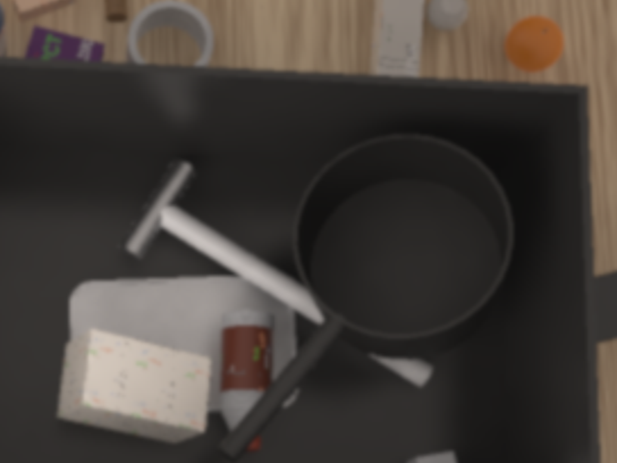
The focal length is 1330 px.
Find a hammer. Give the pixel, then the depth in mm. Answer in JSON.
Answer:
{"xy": [230, 255], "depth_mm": 1393}

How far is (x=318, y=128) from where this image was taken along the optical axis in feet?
4.549

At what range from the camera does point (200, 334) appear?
1.399m

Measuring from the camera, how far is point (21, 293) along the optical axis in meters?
1.378

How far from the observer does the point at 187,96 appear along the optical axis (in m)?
1.299

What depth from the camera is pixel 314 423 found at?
139.8cm

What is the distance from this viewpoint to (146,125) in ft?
4.503

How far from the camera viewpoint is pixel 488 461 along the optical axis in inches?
55.97
